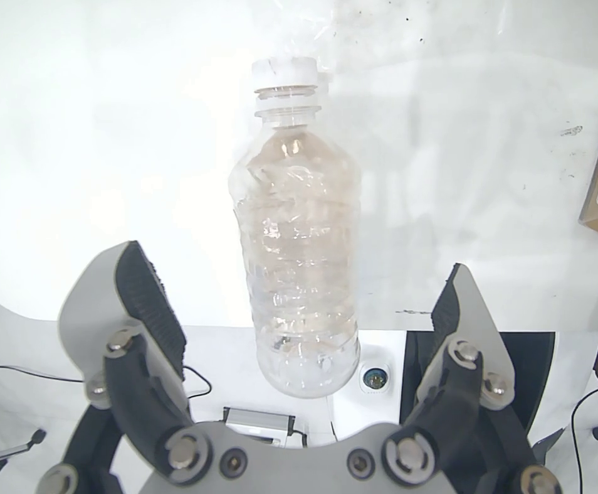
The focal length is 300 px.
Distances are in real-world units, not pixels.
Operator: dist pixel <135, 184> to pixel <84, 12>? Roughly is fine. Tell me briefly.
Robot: About 97 millimeters.
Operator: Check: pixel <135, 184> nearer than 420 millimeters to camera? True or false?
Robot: True
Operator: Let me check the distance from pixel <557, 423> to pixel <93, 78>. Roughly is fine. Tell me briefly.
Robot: About 1029 millimeters apart.
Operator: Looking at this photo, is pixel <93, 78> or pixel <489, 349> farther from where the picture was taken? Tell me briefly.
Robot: Pixel <93, 78>, it's more distant.
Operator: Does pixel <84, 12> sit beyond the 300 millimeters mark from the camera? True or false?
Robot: False
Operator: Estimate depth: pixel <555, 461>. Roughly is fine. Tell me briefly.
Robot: It's about 1211 millimeters away.
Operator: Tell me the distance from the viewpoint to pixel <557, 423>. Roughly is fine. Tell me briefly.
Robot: The depth is 661 millimeters.
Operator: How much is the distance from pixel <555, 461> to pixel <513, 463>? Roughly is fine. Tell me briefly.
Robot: Approximately 1822 millimeters.
